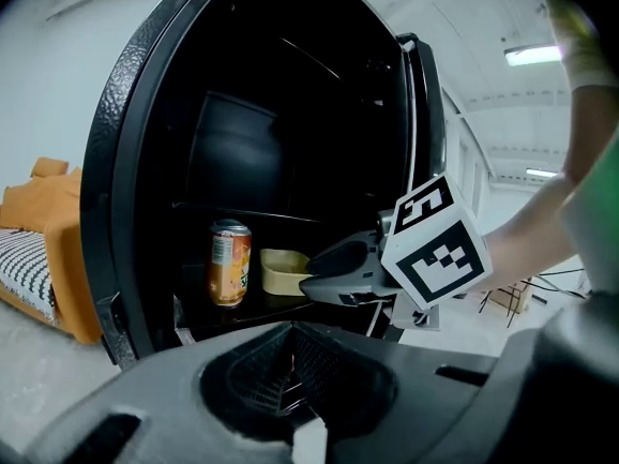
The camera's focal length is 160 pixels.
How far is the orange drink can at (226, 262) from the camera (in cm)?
21.7
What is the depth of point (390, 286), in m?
0.12
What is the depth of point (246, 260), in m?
0.22
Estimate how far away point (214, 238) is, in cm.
19.6
